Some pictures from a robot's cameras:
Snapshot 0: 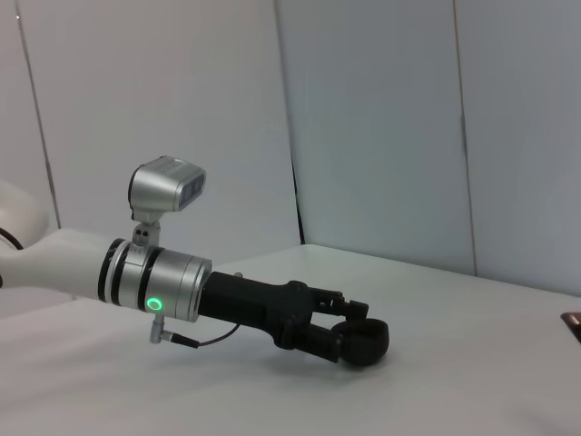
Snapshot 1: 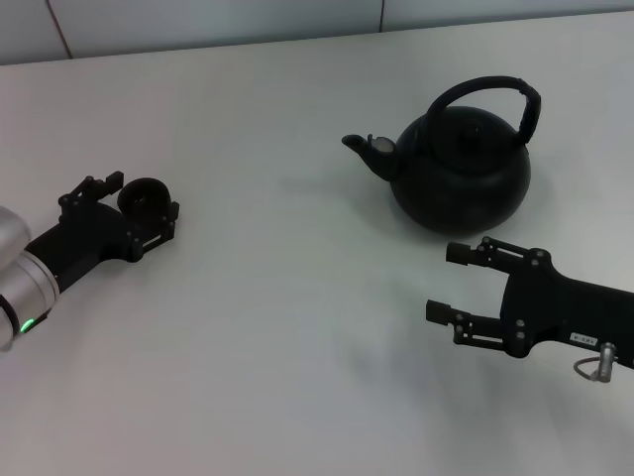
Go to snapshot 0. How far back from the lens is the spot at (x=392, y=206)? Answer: Approximately 79.9 cm
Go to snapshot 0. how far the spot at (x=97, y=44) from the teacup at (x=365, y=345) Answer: Approximately 58.3 cm
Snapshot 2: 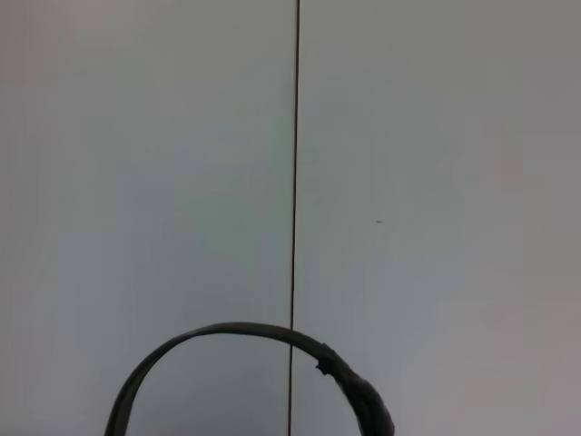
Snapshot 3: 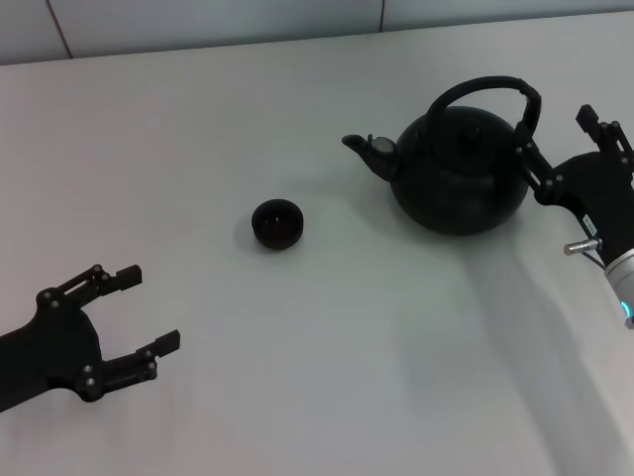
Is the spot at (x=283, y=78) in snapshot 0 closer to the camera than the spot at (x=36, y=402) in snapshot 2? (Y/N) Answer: N
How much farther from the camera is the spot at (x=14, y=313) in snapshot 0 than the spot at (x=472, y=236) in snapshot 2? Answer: 30.2 cm
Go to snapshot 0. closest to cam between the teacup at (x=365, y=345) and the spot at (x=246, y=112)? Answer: The teacup at (x=365, y=345)
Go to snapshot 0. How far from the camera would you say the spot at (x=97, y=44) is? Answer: Approximately 78.5 cm
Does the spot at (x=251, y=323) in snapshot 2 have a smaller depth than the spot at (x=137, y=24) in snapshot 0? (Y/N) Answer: Y
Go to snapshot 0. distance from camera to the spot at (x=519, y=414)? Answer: Approximately 38.1 cm
